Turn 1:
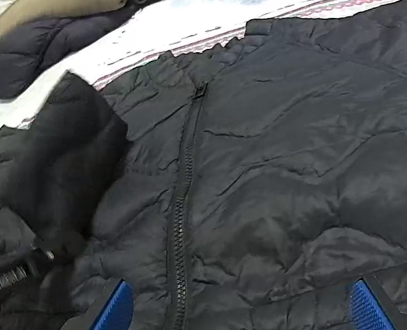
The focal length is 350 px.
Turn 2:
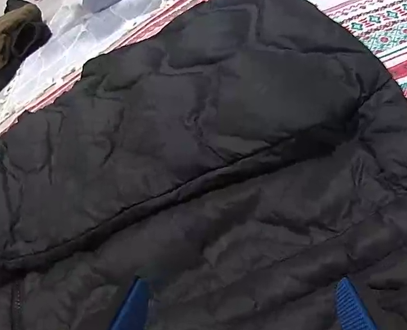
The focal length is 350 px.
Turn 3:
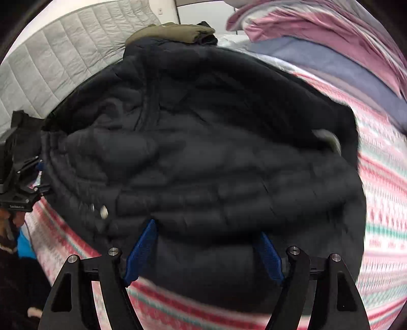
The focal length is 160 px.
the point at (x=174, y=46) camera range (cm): 63
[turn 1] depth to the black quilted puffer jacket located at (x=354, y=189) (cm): 20
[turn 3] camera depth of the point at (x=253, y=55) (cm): 46
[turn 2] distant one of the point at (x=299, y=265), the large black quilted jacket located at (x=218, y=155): large black quilted jacket located at (x=218, y=155)
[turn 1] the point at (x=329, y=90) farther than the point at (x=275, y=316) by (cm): 9
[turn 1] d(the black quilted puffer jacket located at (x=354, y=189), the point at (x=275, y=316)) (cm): 9
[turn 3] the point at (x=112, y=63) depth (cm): 77
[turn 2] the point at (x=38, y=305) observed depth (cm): 22
